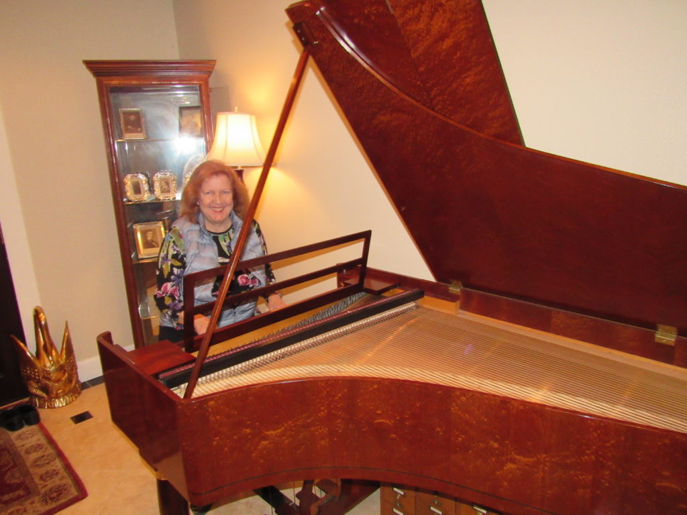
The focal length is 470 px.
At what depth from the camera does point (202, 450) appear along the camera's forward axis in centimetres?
114

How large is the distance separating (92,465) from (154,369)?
1.44 metres

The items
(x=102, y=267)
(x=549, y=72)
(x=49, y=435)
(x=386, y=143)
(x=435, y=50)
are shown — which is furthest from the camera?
(x=102, y=267)

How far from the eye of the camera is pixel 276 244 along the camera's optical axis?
2.81 metres

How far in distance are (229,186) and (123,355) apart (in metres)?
1.03

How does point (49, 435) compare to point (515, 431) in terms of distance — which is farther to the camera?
point (49, 435)

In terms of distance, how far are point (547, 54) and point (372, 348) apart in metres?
1.13

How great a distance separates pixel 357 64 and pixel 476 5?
0.32 meters

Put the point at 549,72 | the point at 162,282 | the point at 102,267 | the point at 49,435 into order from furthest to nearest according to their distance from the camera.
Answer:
1. the point at 102,267
2. the point at 49,435
3. the point at 162,282
4. the point at 549,72

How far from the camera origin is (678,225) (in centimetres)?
102

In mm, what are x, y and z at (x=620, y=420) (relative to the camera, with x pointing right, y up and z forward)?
(594, -349, 1011)

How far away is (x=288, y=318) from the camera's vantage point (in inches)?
63.6

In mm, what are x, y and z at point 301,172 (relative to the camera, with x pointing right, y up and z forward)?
(-226, 461, 2537)

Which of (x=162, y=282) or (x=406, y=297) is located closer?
(x=406, y=297)

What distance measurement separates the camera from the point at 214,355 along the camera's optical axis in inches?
53.7

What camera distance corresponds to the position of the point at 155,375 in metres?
1.24

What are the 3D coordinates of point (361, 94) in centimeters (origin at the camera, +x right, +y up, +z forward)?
(4, 41, 117)

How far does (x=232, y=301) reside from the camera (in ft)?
4.53

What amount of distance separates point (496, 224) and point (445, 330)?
0.42m

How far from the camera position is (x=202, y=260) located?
211cm

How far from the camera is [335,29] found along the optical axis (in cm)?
105

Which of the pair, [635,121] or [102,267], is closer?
[635,121]

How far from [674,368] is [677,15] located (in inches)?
38.3
